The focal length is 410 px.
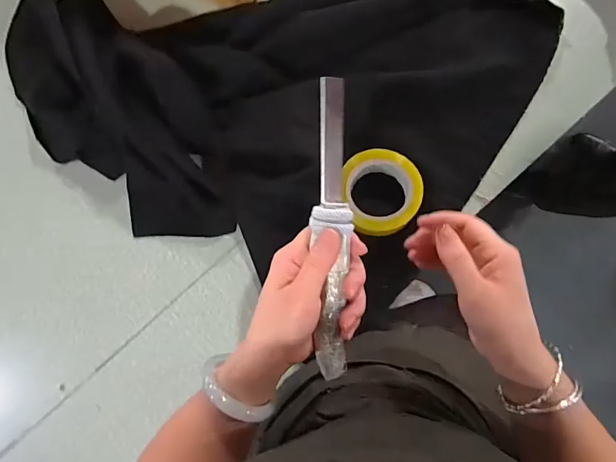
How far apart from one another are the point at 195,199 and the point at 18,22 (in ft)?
1.23

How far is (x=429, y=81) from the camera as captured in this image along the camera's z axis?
553mm

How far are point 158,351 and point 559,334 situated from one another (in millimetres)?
1698

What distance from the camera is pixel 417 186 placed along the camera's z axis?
52.1 cm

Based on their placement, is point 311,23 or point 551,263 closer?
point 311,23

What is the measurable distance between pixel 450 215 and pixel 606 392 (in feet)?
5.63

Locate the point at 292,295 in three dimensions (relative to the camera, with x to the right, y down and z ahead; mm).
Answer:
(-11, 45, 290)

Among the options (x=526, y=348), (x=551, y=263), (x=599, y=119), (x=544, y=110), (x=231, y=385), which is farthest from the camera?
(x=551, y=263)

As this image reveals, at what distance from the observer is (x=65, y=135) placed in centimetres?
59.4

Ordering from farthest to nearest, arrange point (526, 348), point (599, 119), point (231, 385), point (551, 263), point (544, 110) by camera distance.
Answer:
point (551, 263) → point (599, 119) → point (544, 110) → point (231, 385) → point (526, 348)

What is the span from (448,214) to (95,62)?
0.48 meters

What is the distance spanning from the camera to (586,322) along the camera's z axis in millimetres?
1583

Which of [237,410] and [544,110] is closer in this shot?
[237,410]

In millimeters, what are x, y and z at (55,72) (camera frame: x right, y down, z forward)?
(-351, -222, 594)

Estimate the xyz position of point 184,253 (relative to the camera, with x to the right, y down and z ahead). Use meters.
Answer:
(-0.178, 0.033, 0.605)

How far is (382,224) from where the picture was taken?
0.51m

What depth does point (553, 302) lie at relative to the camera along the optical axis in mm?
1690

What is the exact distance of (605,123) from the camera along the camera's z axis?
4.432 feet

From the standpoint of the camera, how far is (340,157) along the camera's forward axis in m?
0.28

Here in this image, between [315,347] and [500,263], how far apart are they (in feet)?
0.51

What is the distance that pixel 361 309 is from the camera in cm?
31.1

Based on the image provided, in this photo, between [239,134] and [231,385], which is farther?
[239,134]

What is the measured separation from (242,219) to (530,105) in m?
0.44
